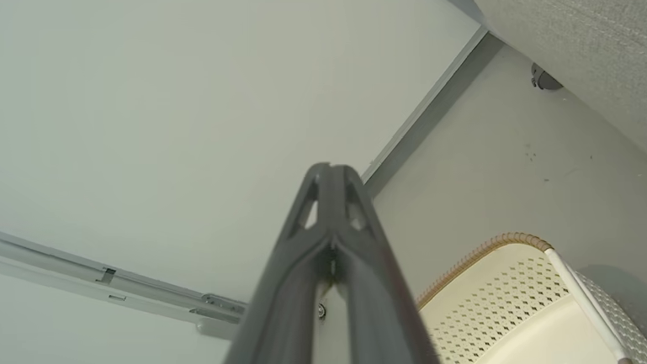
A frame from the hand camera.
**Question:** Let me know how far beyond pixel column 628, row 112 pixel column 41, row 251 sits along the viewing direction. I need it in cm. Tell me briefly.
**Answer:** That's about 72.8 cm.

**Question:** What's the range from the camera to pixel column 148, row 195? I need it in cm. Tell me briefly.
**Answer:** 92.8 cm, roughly.

**Question:** How far does pixel column 45, row 69 sit from pixel column 628, row 112? I need it in cm. Tell me briefly.
**Answer:** approx 87.0 cm

